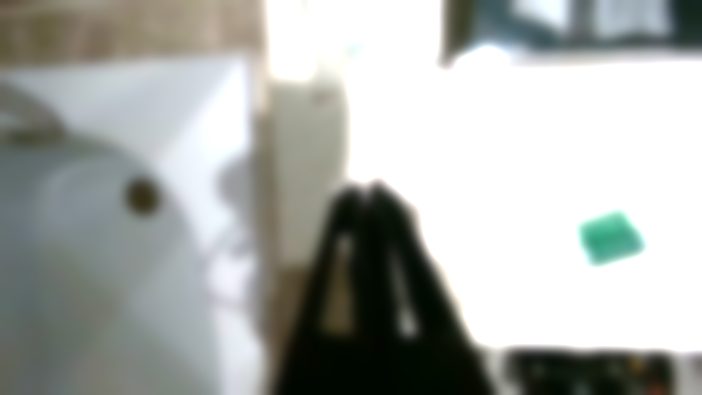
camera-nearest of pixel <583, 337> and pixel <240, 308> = pixel <583, 337>
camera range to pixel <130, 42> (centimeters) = 53.0
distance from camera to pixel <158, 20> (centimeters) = 52.5
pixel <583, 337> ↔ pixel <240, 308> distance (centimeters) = 36.6
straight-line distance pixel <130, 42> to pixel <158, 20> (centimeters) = 4.5
